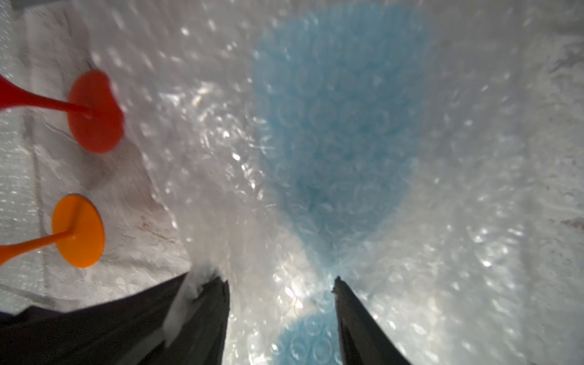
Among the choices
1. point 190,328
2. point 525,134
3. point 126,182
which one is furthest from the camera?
point 126,182

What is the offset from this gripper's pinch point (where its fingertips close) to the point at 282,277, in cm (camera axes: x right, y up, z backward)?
(-0.2, -2.4, -7.3)

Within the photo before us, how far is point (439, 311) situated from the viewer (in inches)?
5.74

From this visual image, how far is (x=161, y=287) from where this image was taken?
8.7 cm

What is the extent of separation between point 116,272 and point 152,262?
0.157ft

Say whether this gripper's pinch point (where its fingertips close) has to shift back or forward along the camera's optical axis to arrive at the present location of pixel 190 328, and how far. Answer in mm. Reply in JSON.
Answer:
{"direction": "back", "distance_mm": 27}

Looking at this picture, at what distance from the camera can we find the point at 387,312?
0.154 metres

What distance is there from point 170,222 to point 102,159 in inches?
3.63

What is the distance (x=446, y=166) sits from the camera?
138mm

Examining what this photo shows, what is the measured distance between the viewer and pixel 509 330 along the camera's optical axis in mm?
137

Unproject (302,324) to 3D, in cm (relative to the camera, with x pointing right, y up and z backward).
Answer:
(1.5, -11.1, -16.8)

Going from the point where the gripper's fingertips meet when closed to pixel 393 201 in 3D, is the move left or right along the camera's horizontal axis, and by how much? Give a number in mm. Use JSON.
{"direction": "right", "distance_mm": 78}

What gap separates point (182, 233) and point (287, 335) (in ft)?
0.405

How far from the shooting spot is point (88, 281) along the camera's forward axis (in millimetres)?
218

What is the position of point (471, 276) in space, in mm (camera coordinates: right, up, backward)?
(128, -62, -139)

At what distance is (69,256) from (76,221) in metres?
0.039

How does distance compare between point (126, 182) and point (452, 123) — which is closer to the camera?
point (452, 123)

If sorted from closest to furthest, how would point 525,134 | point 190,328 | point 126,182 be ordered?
point 190,328, point 525,134, point 126,182

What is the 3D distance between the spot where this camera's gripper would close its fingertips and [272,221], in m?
0.076

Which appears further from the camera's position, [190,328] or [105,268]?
[105,268]

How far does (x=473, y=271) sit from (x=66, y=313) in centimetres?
22.2

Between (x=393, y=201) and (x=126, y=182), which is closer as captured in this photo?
(x=393, y=201)

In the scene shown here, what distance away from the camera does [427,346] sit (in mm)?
150

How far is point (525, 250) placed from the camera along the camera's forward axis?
0.429 feet

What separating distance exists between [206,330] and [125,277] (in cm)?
19.5

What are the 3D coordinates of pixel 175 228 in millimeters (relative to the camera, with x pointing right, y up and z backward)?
(-100, -42, -189)

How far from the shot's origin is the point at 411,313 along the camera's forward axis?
15.0cm
